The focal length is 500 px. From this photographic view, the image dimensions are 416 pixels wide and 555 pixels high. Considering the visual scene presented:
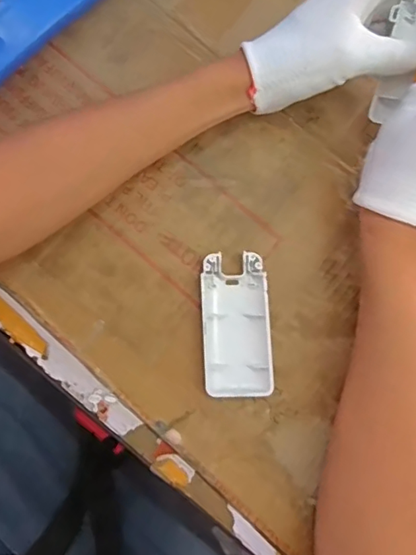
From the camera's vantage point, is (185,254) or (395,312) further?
(185,254)

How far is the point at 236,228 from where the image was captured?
37.3 centimetres

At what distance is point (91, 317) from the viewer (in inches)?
14.09

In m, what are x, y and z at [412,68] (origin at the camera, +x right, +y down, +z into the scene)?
(0.133, -0.139, 0.327)

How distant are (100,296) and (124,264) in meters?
0.029

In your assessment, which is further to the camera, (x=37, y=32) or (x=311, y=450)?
(x=311, y=450)

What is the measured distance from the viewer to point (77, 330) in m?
0.356

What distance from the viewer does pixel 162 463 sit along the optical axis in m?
0.370

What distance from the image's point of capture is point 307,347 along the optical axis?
1.245 feet

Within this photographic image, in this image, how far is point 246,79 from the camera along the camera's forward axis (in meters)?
0.317

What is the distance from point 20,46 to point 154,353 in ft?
0.786

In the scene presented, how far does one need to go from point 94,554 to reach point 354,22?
18.51 inches

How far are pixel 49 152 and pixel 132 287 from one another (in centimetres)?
11.6

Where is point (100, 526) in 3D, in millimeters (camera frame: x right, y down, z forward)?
(-103, 224, 502)

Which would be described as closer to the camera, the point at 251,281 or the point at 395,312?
the point at 395,312

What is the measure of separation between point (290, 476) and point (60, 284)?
8.05 inches

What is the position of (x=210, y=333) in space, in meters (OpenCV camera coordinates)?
(0.000, 0.035, 0.362)

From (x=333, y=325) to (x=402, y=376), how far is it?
0.213ft

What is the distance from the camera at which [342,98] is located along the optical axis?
0.377m

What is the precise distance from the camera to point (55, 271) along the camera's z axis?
0.357 m

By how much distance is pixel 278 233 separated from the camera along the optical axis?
14.79 inches
